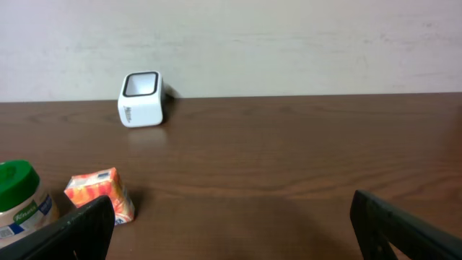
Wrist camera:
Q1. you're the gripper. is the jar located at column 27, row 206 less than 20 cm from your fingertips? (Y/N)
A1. N

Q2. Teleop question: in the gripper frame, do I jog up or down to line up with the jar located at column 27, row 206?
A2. down

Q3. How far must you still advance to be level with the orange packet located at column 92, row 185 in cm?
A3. 13.3

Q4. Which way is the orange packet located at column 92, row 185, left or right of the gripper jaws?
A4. left

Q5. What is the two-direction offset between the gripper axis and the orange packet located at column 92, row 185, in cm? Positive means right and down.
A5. -15.0, 9.0

